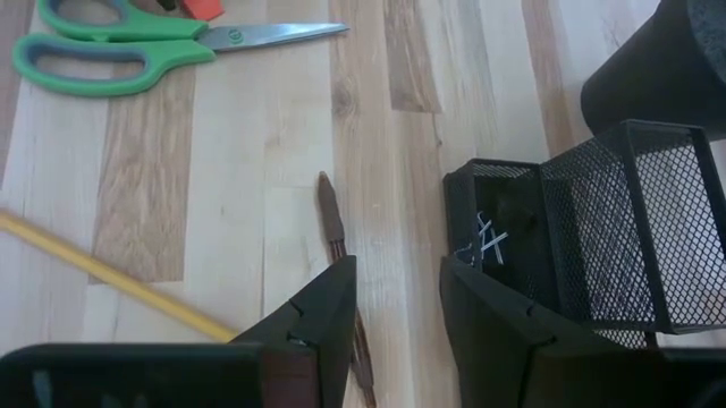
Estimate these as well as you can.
**Please tell me whether the thin dark pen seen at (331, 221) or the spot at (304, 300) is farther from the camera.**
the thin dark pen seen at (331, 221)

**Please tell me whether the spot at (653, 286) or the spot at (11, 163) is farther from the camera.**
the spot at (11, 163)

**Please tell me whether the spot at (271, 331) or the spot at (79, 115) is farther from the camera.**
the spot at (79, 115)

